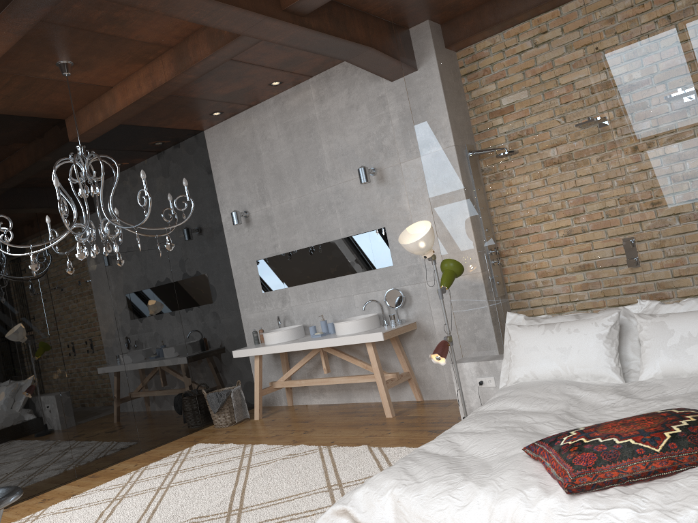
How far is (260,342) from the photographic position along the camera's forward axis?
6812 mm

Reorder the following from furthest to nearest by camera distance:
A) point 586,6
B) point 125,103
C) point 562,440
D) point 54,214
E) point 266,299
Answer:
point 266,299, point 54,214, point 125,103, point 586,6, point 562,440

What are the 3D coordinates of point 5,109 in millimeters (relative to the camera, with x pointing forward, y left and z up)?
(5377, 3059, 1349)

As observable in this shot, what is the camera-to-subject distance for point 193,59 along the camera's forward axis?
4675mm

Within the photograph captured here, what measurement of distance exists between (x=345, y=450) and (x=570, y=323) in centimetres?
195

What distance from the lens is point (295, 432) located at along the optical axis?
5.53 m

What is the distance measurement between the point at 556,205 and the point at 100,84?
391 cm

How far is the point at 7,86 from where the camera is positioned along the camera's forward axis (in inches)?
193

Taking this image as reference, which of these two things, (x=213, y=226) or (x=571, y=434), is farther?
(x=213, y=226)

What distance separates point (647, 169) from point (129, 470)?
4.79 m

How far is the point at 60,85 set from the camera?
5090 millimetres

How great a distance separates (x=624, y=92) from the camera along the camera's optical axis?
3819 mm

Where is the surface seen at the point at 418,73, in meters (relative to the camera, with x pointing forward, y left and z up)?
(4.70, -0.54, 1.46)

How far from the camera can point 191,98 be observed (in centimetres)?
606

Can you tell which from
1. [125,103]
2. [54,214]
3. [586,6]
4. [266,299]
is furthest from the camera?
[266,299]

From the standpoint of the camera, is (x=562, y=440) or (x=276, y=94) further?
(x=276, y=94)

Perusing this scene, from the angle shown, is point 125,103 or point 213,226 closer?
point 125,103

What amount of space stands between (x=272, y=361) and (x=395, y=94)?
3.28 meters

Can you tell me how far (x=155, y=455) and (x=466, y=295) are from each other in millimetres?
3361

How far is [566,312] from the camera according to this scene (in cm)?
419

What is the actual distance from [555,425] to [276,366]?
442 centimetres

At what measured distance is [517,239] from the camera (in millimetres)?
4352

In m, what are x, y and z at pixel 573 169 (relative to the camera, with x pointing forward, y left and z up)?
(4.06, -1.51, 0.62)
